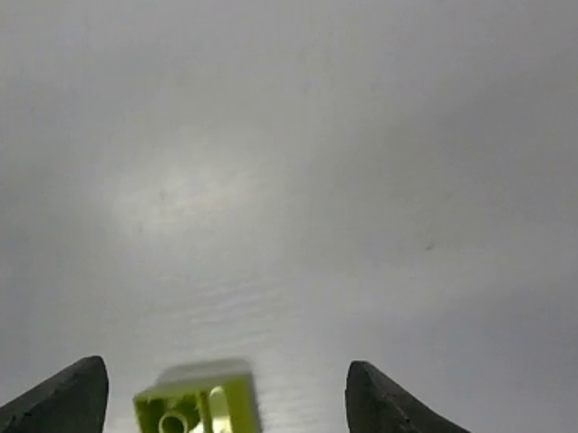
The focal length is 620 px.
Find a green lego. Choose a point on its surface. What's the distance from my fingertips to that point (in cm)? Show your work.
Where the fingertips would meet: at (223, 375), depth ≈ 14.9 cm
Green lego: at (199, 419), depth ≈ 27.3 cm
Forward = object depth - fingertip depth = 27.3 - 14.9 = 12.4 cm
Right of the fingertips ≈ -1.5 cm
Down from the fingertips ≈ 3.5 cm
Straight-line distance = √(forward² + right² + down²) = √(12.4² + (-1.5)² + 3.5²) = 13.0 cm
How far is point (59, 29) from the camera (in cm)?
28.6
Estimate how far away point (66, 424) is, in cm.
11.9
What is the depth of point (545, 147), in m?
0.24
